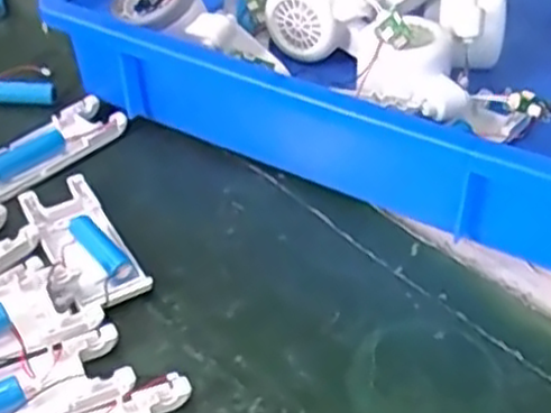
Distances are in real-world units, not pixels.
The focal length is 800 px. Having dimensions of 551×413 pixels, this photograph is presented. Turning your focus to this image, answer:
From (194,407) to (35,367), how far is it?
7.9cm

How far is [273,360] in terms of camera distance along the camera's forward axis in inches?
15.20

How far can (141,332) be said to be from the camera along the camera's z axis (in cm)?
40.0

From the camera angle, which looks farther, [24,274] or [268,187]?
[268,187]

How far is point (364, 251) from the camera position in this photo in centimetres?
44.2

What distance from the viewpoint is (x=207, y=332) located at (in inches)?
15.88

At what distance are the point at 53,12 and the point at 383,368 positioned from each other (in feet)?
0.951

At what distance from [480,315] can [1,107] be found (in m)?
0.355

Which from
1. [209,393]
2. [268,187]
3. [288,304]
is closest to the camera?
[209,393]

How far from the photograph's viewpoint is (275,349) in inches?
15.39

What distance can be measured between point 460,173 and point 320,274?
0.093 metres

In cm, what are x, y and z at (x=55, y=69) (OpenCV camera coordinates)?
(-15.8, -9.8, 58.3)

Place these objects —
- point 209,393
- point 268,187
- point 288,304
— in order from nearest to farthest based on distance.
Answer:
point 209,393, point 288,304, point 268,187

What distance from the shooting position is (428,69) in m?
0.480

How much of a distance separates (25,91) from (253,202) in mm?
188

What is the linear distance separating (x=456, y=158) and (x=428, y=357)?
0.097 metres

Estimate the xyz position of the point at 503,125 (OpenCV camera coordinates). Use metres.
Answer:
(0.140, -0.050, 0.495)

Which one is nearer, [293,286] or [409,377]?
[409,377]

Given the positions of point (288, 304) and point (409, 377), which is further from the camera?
point (288, 304)

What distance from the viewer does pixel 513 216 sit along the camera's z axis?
40.0 centimetres

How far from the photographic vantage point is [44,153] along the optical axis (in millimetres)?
499

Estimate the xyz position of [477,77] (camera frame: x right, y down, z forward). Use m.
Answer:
(0.137, -0.087, 0.549)

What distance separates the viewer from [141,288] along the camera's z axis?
1.362ft
